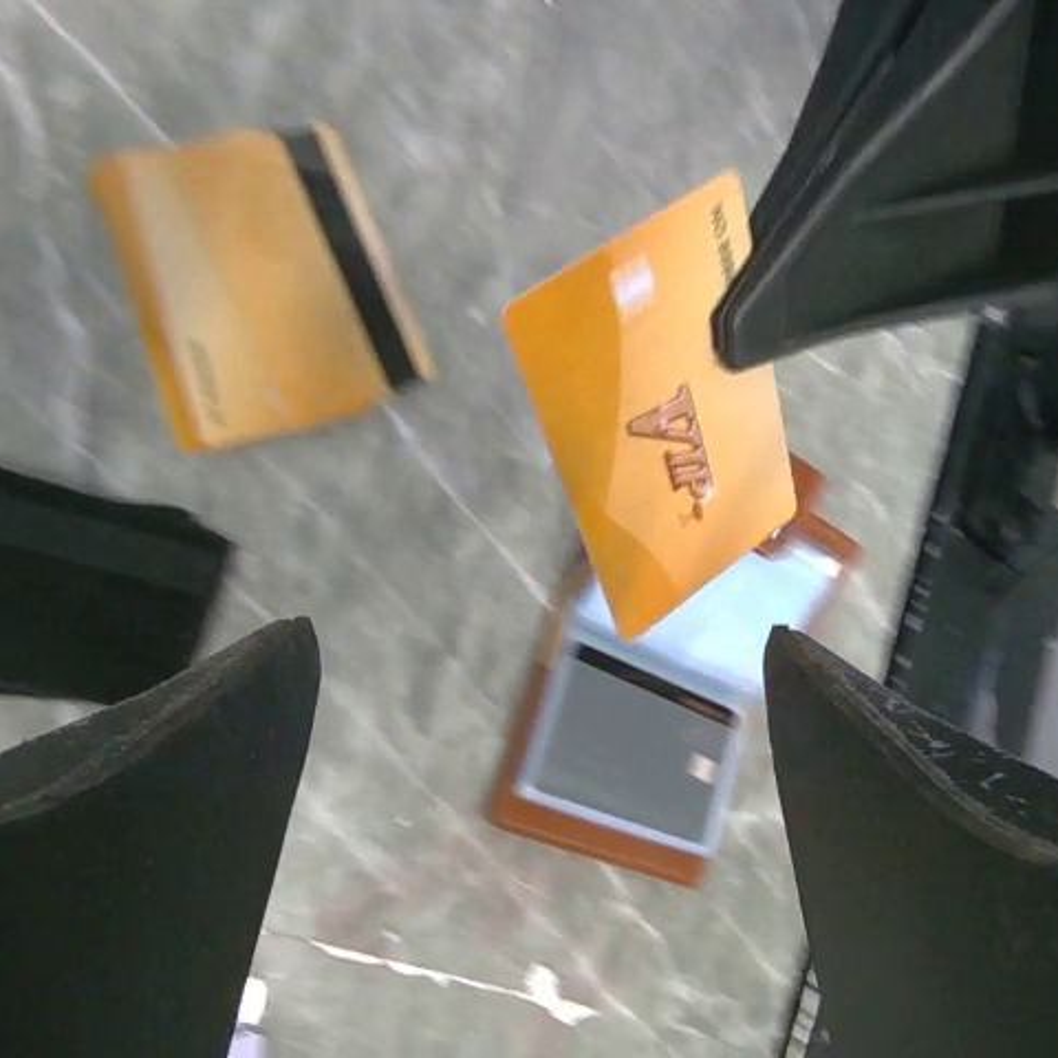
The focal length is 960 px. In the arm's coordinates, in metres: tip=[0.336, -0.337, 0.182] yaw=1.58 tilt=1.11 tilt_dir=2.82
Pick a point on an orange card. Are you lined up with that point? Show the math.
Orange card: at (666, 435)
Where the gripper would land, going straight down: (257, 643)
Gap right in the picture ≈ 0.038 m
Gap up in the picture ≈ 0.042 m
Picture right, in the arm's axes = (cos(yaw), sin(yaw)) = (cos(1.58), sin(1.58)) = (-0.009, 1.000)
Picture up, in the arm's axes = (-sin(yaw), cos(yaw)) = (-1.000, -0.009)
Move = gap right * picture right + gap up * picture up = 0.038 * (-0.009, 1.000) + 0.042 * (-1.000, -0.009) = (-0.042, 0.038) m
Goal = tip + move = (0.336, -0.337) + (-0.042, 0.038) = (0.294, -0.299) m
Length of the move = sqrt((-0.042)^2 + 0.038^2) = 0.057 m
Lined up (within 0.02 m)? 0.057 >= 0.02, so no
